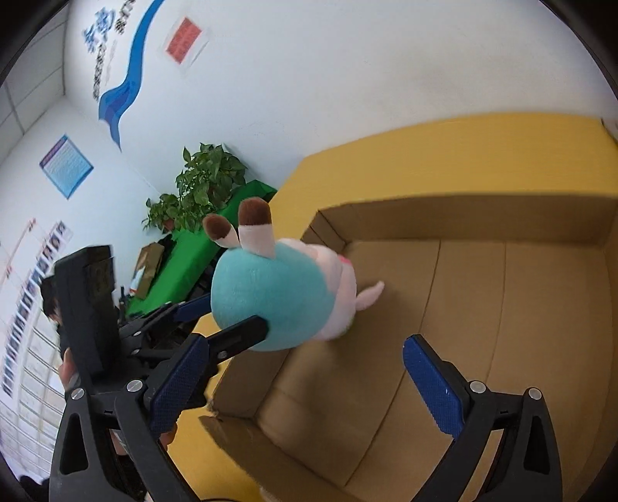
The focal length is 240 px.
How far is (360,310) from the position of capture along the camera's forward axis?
293 millimetres

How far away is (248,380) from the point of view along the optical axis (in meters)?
0.272

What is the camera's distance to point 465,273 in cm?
23.1

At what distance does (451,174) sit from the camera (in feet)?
1.157

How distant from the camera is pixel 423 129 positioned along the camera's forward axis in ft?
1.651

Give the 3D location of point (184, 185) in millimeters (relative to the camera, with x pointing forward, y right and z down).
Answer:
(1030, -608, -407)

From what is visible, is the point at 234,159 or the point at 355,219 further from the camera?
the point at 234,159

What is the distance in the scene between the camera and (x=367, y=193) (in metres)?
0.472

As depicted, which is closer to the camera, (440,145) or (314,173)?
(440,145)

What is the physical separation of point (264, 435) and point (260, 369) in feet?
0.303

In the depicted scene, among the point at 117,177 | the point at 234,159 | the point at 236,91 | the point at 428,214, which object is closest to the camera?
the point at 428,214

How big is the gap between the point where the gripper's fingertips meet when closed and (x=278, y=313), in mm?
51

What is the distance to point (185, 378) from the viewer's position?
8.0 cm

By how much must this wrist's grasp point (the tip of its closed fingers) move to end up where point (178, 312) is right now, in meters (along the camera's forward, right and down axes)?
(0.071, -0.122, 0.007)

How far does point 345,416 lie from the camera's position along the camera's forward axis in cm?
21.8

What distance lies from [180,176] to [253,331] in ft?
3.877

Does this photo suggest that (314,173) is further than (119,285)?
No

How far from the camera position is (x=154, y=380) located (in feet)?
0.224

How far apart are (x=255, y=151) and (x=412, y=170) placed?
2.499 ft

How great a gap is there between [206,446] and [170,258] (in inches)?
46.61

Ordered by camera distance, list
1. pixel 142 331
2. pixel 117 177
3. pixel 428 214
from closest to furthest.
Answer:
pixel 142 331 → pixel 428 214 → pixel 117 177

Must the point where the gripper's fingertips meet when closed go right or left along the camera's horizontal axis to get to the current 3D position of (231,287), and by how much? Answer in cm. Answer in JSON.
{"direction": "left", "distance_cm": 5.7}

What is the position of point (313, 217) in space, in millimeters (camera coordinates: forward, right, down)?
(339, 12, -70)

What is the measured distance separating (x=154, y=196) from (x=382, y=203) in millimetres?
2246

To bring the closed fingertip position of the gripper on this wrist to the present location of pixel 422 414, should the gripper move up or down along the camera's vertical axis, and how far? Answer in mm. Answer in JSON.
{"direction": "down", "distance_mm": 106}

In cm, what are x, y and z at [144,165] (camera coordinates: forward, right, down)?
(150.3, -133.4, -83.9)

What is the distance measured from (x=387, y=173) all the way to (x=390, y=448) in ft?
1.637
